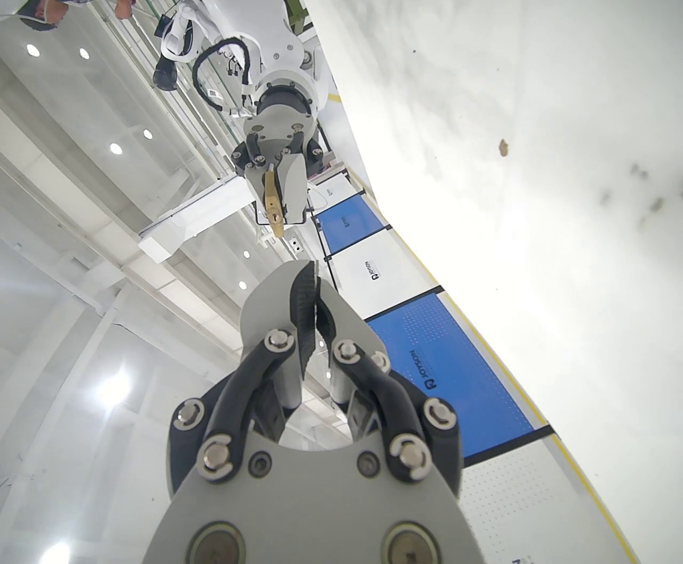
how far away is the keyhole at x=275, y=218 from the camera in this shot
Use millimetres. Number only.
208
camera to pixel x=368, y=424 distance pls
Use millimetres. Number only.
78
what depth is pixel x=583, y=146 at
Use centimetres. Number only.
13.1
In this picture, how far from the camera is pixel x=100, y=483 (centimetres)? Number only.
281.5
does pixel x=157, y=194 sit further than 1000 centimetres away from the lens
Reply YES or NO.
NO
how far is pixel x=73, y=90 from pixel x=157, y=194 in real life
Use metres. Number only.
2.028
